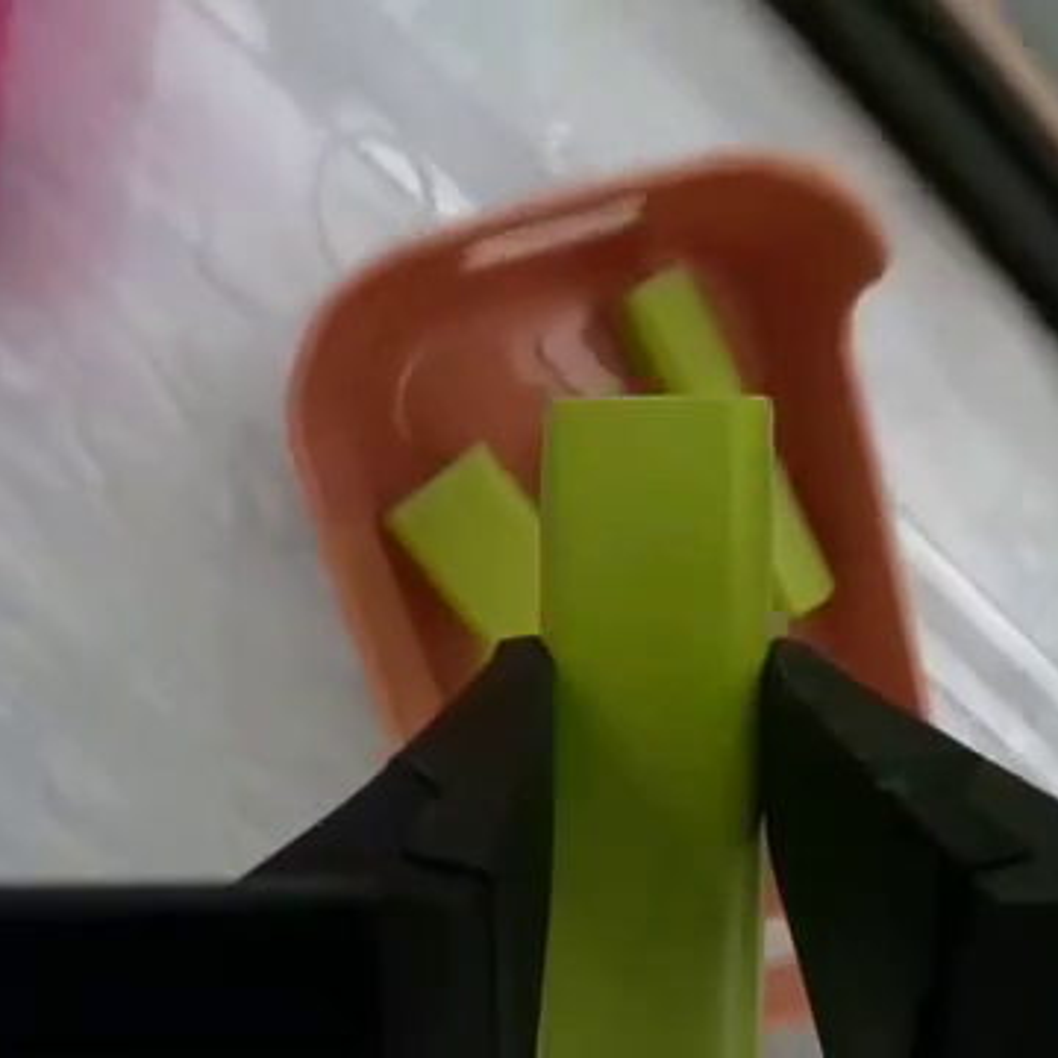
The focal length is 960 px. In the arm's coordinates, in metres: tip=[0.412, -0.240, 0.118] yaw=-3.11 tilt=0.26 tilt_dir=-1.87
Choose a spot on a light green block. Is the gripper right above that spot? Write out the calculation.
Light green block: pixel (653, 677)
Where the gripper would land: (644, 694)
Offset right in the picture ≈ -0.001 m
Offset up in the picture ≈ 0.006 m
Picture right, in the arm's axes = (cos(yaw), sin(yaw)) = (cos(-3.11), sin(-3.11)) = (-1.000, -0.032)
Picture up, in the arm's axes = (-sin(yaw), cos(yaw)) = (0.032, -1.000)
Move = offset right · picture right + offset up · picture up = -0.001 · (-1.000, -0.032) + 0.006 · (0.032, -1.000) = (0.001, -0.006) m
Goal = tip + move = (0.412, -0.240) + (0.001, -0.006) = (0.413, -0.246) m
Distance to move = √(0.001² + (-0.006)²) = 0.006 m
Lined up (within 0.02 m)? 0.006 < 0.02, so yes
